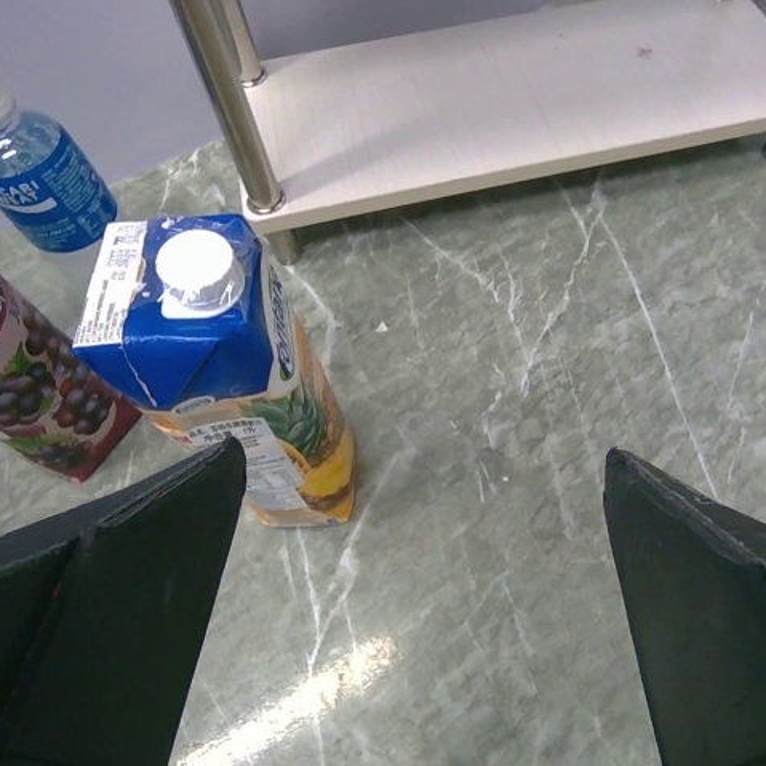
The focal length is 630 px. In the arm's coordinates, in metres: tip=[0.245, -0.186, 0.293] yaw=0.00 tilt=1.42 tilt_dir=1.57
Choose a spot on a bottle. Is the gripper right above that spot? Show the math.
Bottle: pixel (24, 159)
Where the gripper would land: (446, 644)
Gap right in the image ≈ -0.256 m
Gap up in the image ≈ 0.246 m
Image right, in the arm's axes = (cos(yaw), sin(yaw)) = (cos(0.00), sin(0.00)) = (1.000, 0.000)
Image up, in the arm's axes = (-sin(yaw), cos(yaw)) = (0.000, 1.000)
Move = gap right * image right + gap up * image up = -0.256 * (1.000, 0.000) + 0.246 * (0.000, 1.000) = (-0.256, 0.246) m
Target = tip + move = (0.245, -0.186) + (-0.256, 0.246) = (-0.011, 0.060) m
Length of the move = sqrt((-0.256)^2 + 0.246^2) = 0.355 m
Lined up (within 0.02 m)? 0.355 >= 0.02, so no
